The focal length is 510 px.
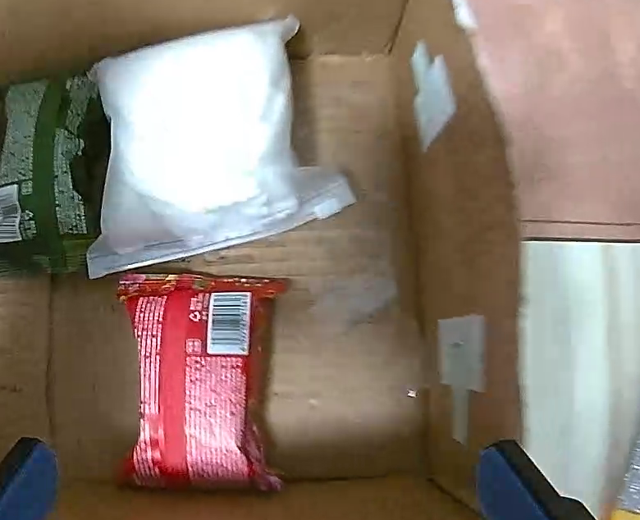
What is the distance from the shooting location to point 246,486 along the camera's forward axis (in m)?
0.212

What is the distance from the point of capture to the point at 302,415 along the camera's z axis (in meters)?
0.242

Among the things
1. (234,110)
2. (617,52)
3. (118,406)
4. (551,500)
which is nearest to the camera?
(551,500)

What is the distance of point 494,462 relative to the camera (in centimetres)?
9.8

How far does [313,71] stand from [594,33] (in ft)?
0.715

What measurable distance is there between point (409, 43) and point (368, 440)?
203mm

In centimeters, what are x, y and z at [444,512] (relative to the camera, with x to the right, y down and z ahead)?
(5.2, 9.9, 18.0)

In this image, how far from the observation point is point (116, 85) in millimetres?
211

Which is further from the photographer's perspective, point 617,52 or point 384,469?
point 617,52

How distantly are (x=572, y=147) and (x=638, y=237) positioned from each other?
0.072 metres

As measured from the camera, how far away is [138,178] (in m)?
0.208

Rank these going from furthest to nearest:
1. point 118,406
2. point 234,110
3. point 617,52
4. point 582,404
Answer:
point 617,52 → point 582,404 → point 118,406 → point 234,110

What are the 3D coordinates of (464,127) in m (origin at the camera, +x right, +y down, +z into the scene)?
(0.058, -0.053, 0.192)

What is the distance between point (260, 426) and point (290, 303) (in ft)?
0.209

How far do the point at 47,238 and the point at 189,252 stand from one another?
73 millimetres

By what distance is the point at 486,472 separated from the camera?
0.101 m

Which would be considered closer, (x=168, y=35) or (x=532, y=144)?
(x=168, y=35)

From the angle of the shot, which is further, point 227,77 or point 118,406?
point 118,406

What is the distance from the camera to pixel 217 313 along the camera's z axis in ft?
0.714

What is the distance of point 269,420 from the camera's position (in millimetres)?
241

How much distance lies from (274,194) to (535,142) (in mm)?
172

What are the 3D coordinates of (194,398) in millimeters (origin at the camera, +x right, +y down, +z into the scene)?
(-53, 59, 206)

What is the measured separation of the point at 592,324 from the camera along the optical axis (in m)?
0.269
